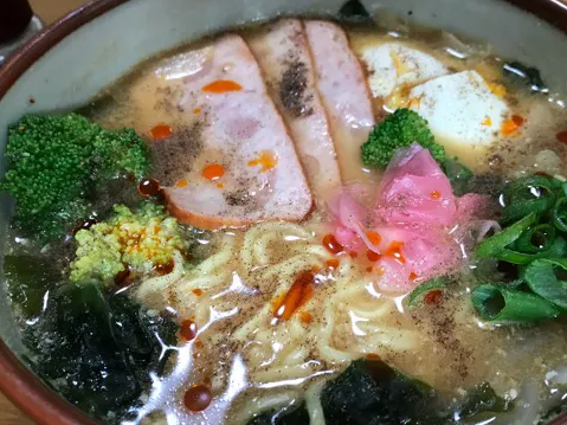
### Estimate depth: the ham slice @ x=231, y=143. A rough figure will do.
31 centimeters

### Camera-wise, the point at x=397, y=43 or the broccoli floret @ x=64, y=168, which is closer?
the broccoli floret @ x=64, y=168

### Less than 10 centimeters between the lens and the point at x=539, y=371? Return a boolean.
false

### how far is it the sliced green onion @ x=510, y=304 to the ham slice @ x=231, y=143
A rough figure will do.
10 centimeters

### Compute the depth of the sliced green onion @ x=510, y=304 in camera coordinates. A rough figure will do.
27 centimeters

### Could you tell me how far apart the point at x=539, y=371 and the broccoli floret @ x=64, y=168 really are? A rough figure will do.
14 centimeters

